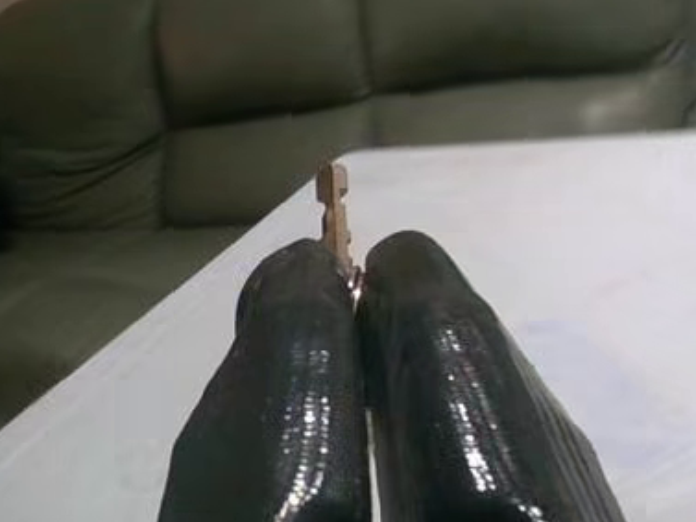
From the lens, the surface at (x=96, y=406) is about 375 mm away.
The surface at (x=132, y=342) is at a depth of 438 mm.
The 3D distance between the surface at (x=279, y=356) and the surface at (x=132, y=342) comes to 390 mm.
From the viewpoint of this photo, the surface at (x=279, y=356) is 70 mm away.
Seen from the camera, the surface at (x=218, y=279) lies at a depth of 503 mm.
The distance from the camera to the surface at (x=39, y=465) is 334 mm.
